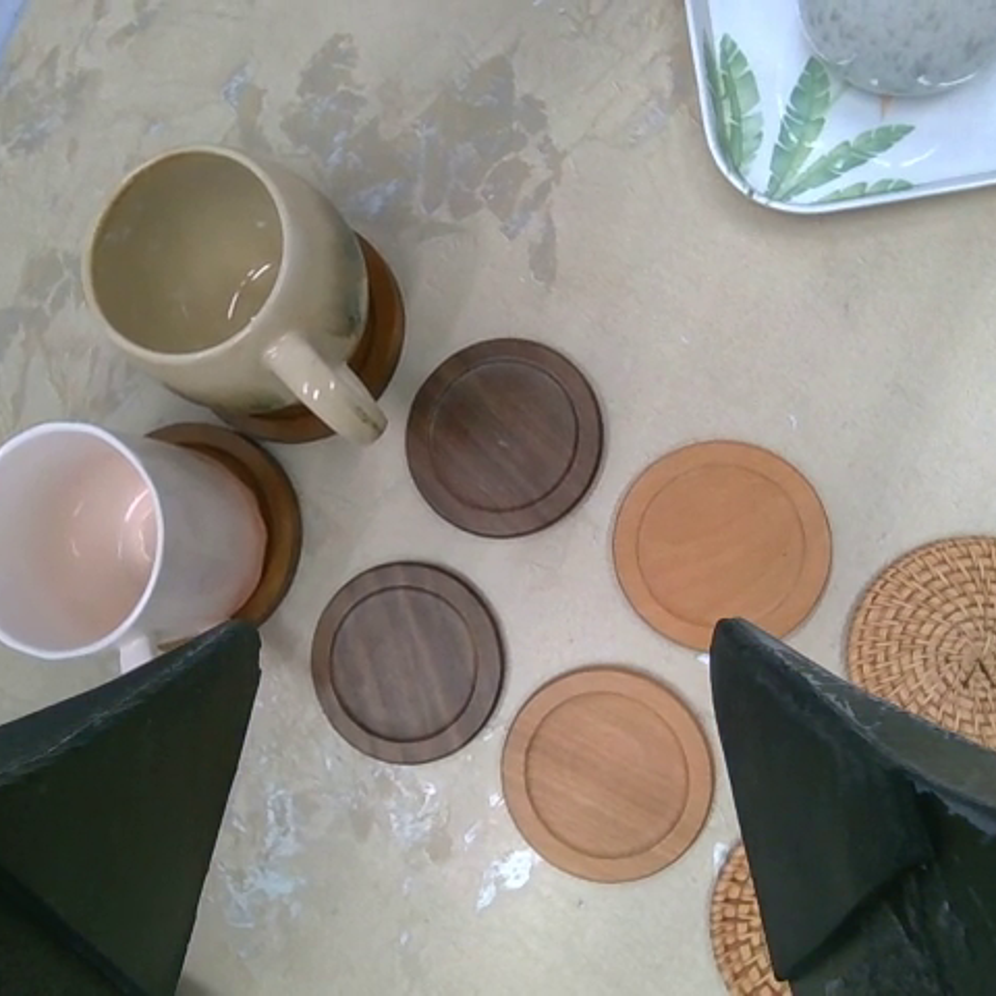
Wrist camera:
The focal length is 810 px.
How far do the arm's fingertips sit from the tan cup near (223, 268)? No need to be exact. 27 centimeters
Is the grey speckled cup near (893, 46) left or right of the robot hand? right
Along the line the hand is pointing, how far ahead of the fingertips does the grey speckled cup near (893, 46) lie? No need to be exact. 25 centimeters
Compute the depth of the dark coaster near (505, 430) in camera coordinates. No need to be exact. 36 centimeters
